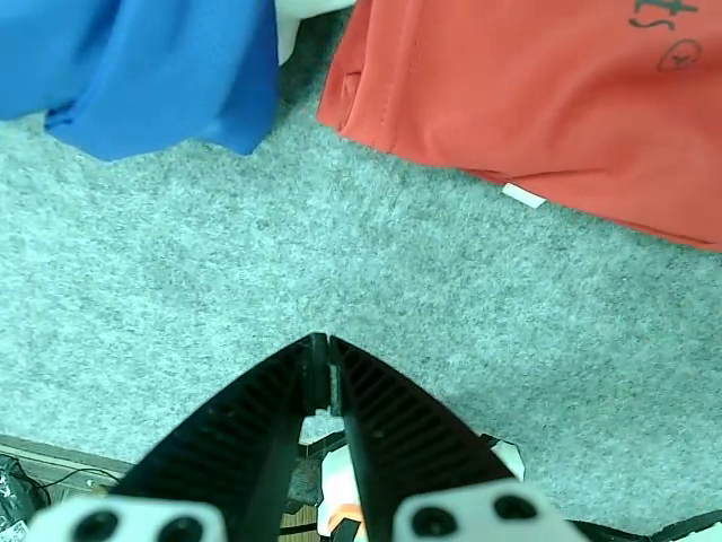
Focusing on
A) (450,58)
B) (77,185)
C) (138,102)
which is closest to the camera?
(138,102)

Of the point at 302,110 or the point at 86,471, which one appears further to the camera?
the point at 86,471

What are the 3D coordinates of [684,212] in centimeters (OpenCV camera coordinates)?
(11.1, -1.7, 17.0)

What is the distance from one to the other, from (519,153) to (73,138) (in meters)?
0.12

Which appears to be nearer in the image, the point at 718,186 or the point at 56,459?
the point at 718,186

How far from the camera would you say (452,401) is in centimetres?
24.7

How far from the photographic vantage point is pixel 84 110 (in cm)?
10.7

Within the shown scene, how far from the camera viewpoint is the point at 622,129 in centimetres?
15.6

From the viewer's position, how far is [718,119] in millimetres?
157

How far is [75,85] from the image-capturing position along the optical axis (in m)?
0.10

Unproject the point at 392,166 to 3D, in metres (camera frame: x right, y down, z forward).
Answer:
(0.016, -0.036, 0.187)

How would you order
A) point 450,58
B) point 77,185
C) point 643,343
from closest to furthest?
point 450,58 < point 77,185 < point 643,343

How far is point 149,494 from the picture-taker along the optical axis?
81 millimetres

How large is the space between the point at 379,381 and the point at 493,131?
8.9cm

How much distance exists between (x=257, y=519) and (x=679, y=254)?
0.20 metres

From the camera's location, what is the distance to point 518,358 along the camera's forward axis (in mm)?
235

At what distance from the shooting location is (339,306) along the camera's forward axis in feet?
0.72

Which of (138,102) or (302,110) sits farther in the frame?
(302,110)

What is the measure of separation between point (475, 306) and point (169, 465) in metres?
0.16

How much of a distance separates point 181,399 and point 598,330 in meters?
0.19

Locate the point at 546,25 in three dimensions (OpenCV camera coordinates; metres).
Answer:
(0.056, -0.067, 0.145)

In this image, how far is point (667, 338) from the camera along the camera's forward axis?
9.20 inches

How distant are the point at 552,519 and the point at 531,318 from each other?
0.524ft
